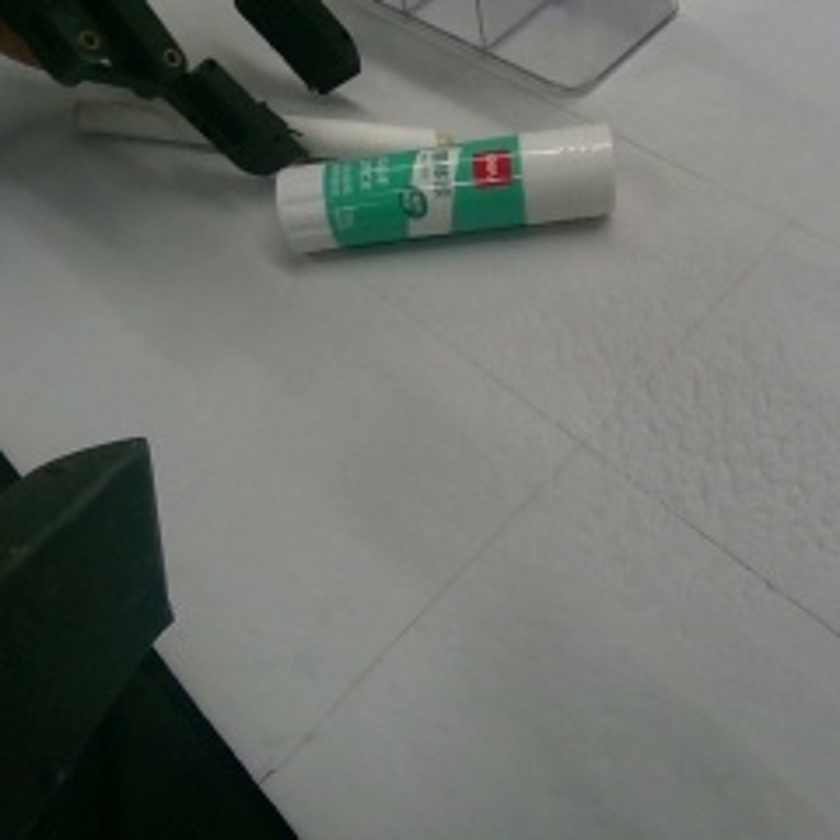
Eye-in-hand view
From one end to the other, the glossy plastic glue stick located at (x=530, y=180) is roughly 4 inches.
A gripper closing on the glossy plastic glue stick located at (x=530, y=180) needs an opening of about 1 inch.
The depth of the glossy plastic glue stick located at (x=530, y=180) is 8 inches.
